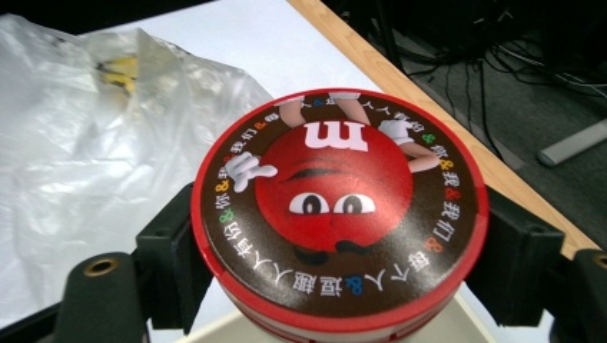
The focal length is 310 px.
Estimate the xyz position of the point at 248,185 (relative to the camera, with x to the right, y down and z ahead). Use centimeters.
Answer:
(-1.1, 0.3, 6.3)

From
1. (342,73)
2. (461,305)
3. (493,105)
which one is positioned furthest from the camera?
(493,105)

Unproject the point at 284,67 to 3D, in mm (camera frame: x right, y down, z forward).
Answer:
(-25, -137, 412)

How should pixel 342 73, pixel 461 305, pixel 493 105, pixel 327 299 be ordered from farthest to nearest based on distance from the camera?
pixel 493 105 → pixel 342 73 → pixel 461 305 → pixel 327 299

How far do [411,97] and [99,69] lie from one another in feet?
1.187

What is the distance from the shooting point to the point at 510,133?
4.126ft

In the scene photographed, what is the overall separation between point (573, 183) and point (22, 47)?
4.971ft

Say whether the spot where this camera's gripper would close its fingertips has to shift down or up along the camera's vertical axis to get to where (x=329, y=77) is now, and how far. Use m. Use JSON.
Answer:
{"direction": "up", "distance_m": 0.128}

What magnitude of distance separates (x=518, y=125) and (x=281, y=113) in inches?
59.93

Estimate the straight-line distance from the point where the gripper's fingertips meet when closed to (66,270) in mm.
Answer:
261

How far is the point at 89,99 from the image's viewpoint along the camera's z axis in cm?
29.1

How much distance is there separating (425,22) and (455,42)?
18.1cm

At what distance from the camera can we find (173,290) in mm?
61

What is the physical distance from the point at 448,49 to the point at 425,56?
0.361 feet

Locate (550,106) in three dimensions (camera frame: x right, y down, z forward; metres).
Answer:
(1.090, -0.286, 1.359)

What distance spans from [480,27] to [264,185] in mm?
1740

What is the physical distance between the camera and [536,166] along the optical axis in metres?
1.169

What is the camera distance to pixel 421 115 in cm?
7.2

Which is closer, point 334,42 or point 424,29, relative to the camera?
point 334,42

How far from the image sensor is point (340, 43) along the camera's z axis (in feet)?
1.569

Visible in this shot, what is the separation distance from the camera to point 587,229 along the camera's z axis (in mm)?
1035

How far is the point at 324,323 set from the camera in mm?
47

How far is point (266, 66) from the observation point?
413mm

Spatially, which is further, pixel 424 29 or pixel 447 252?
pixel 424 29

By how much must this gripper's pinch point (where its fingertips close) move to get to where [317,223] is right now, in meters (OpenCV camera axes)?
(-0.006, 0.003, -0.057)

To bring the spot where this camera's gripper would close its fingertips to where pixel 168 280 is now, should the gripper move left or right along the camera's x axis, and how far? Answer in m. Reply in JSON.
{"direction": "left", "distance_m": 0.035}

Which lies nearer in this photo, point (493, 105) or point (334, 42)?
point (334, 42)
